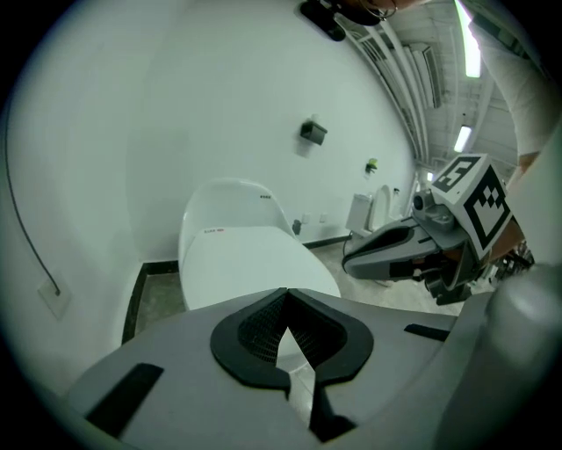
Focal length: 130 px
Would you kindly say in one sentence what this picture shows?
It shows a gripper's fisheye view of a room with white toilet fixtures along a wall and a second gripper-like device with printed markers on the right.
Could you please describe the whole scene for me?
A wide fisheye view looks past a grey gripper with black fingers toward a white toilet or toilet-like seat against a pale wall. On the right, another gripper-like device carries a white block with black-and-white square markers, and a second white toilet with its lid raised stands farther back. Pipes and bright strip lights run along the ceiling at the upper right.
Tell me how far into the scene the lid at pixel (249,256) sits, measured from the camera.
14.1 in
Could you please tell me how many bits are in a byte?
There are eight bits in a byte.
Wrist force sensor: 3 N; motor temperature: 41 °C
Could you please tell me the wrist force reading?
The wrist force sensor reads 3 N.
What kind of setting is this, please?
An indoor room with white walls
